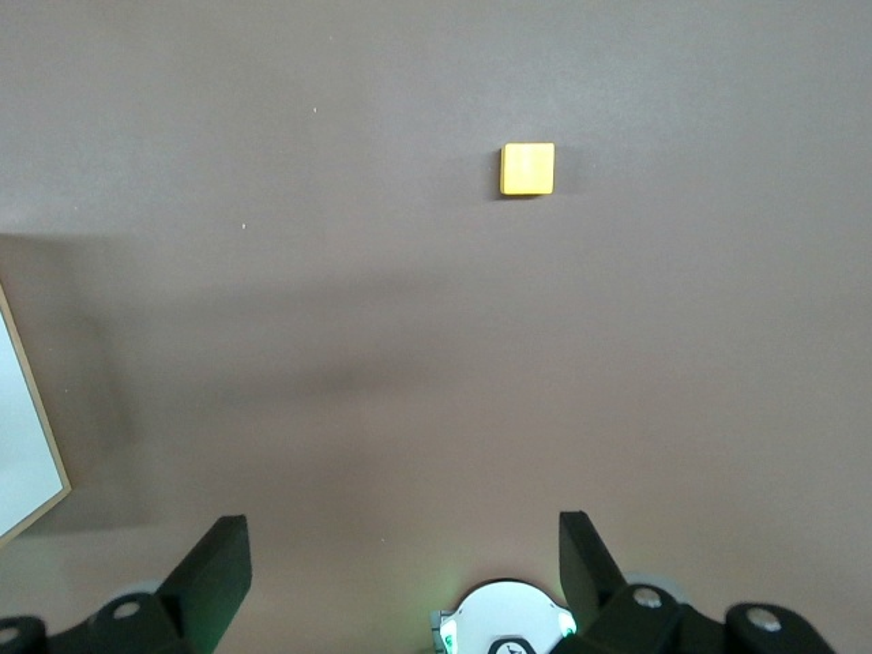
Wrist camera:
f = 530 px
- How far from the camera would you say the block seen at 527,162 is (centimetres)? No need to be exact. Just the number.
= 54
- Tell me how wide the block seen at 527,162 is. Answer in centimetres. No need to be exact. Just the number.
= 5
